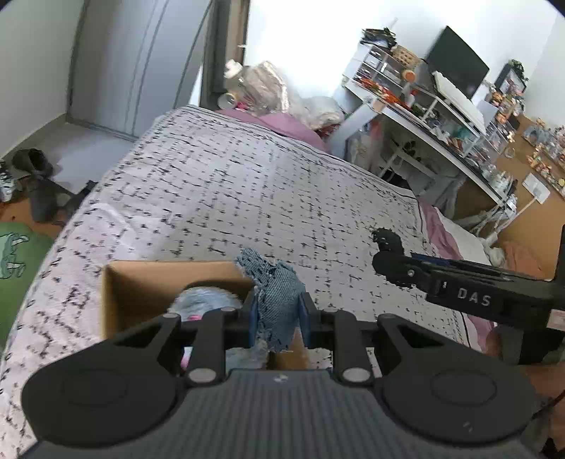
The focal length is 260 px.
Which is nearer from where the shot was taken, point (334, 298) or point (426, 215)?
point (334, 298)

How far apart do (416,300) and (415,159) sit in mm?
887

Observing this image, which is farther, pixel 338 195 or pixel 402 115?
pixel 402 115

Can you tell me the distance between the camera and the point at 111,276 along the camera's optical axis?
187 mm

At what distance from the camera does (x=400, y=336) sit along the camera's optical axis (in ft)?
0.25

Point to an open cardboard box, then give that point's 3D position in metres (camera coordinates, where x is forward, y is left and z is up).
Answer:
[141,282], at (0.207, 0.122, -0.042)

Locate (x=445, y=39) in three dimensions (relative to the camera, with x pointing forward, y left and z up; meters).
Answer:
(0.771, -0.762, 0.903)

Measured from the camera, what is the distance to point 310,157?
0.68m

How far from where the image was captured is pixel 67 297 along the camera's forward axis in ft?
0.68

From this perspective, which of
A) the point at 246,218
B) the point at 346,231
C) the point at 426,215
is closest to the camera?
the point at 246,218

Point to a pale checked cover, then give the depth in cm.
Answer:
(247, 183), 49.3 cm

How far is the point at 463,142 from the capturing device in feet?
3.43

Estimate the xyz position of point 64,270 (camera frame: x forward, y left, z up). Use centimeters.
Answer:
(22.2, 24.5, -4.0)

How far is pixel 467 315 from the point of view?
49.4 cm

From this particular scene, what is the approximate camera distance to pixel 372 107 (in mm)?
689

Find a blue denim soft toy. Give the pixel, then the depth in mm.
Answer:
(275, 293), 139 mm

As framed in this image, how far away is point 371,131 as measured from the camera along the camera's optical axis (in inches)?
40.57

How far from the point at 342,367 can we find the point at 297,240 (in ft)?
1.22

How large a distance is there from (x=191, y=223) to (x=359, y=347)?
1.108 feet

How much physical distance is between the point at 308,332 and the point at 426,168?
49.98 inches

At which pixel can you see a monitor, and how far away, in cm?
(455, 63), 84.4 cm
